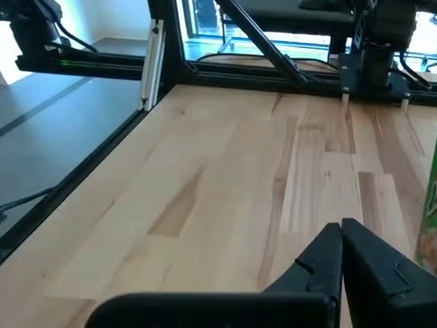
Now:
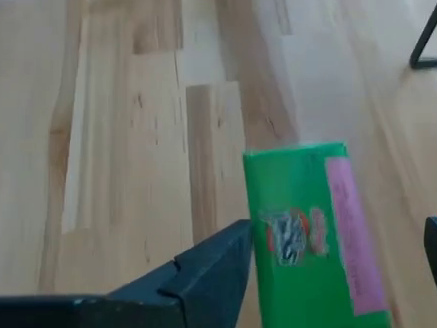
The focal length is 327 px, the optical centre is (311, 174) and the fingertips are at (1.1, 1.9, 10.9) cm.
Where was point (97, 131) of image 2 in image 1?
[303, 184]
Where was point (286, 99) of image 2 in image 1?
[425, 189]
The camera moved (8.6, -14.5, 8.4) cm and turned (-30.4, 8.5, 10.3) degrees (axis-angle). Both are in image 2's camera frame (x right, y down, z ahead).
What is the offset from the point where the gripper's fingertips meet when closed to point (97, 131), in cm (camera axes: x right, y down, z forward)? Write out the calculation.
Match in image 1: (303, 184)
Lens distortion: small
With the camera's turn undone = (303, 184) rotated by (30.4, -8.5, -10.3) degrees = (233, 1)
Parallax in x = 233 - 97 = 136 px
Pixels from centre = 233 - 311 = -78 px
Depth = (focal length * move right - pixels from centre * move ahead) / parallax = (327 * 8.6 - (-78) * 8.4) / 136 = (2812.2 - (-655.2)) / 136 = 3467.4 / 136 = 25.5 cm
Right of the camera ≈ -17.0 cm
Down from the camera ≈ -3.4 cm
From the fingertips = (right, down, depth) - fingertips = (-17.0, -3.4, 25.5) - (1.1, 1.9, 10.9) = (-18.1, -5.3, 14.6) cm
If I closed now, would that point be between the fingertips? no
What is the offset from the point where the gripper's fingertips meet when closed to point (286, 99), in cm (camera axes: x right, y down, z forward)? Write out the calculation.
Match in image 1: (425, 189)
Lens distortion: small
With the camera's turn undone = (425, 189) rotated by (30.4, -8.5, -10.3) degrees = (368, -14)
Parallax in y = -14 - 99 = -113 px
Pixels from centre = -14 - 174 = -188 px
Depth = (focal length * move down - pixels from centre * move ahead) / parallax = (327 * (-14.5) - (-188) * 8.4) / (-113) = (-4741.5 - (-1579.2)) / (-113) = -3162.3 / (-113) = 28.0 cm
Right of the camera = (x - centre x) * depth / focal length = (286 - 311) * 28.0 / 327 = -2.1 cm
Down from the camera = (y - centre y) * depth / focal length = (99 - 174) * 28.0 / 327 = -6.4 cm
From the fingertips = (right, down, depth) - fingertips = (-2.1, -6.4, 28.0) - (1.1, 1.9, 10.9) = (-3.2, -8.3, 17.1) cm
If I closed now, would that point be between the fingertips? no
